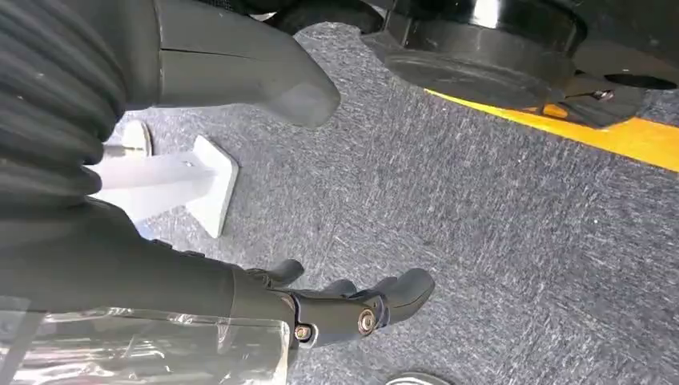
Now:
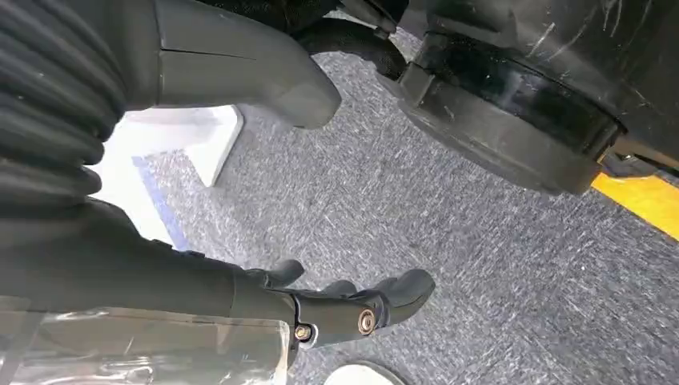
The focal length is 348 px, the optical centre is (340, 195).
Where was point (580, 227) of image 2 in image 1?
[582, 183]
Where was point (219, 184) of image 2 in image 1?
[226, 232]
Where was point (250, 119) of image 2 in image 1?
[244, 164]
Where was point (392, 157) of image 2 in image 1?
[387, 164]
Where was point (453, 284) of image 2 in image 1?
[475, 270]
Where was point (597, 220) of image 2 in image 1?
[595, 172]
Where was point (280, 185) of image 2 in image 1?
[286, 218]
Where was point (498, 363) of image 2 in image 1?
[540, 339]
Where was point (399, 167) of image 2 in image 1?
[396, 171]
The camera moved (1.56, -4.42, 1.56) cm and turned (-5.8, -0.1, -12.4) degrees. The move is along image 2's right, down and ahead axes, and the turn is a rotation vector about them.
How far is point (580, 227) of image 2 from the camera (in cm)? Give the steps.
In image 1: (582, 183)
Lens distortion: small
With the camera's turn undone = (582, 183) rotated by (5.8, 0.1, 12.4) degrees = (584, 200)
Disparity in y = 200 - 227 = -27 px
Pixels from centre = 200 - 195 = 5 px
Depth = (focal length * move down - pixels from centre * move ahead) / disparity = (348 * (-4.42) - 5 * 1.56) / (-27) = (-1538.16 - 7.8) / (-27) = -1545.96 / (-27) = 57.3 cm
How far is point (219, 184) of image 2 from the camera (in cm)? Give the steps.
In image 1: (226, 232)
Lens distortion: small
With the camera's turn undone = (226, 232) rotated by (5.8, 0.1, 12.4) degrees = (225, 172)
Disparity in y = 172 - 184 = -12 px
Pixels from centre = 172 - 195 = -23 px
Depth = (focal length * move down - pixels from centre * move ahead) / disparity = (348 * (-4.42) - (-23) * 1.56) / (-12) = (-1538.16 - (-35.88)) / (-12) = -1502.28 / (-12) = 125.2 cm
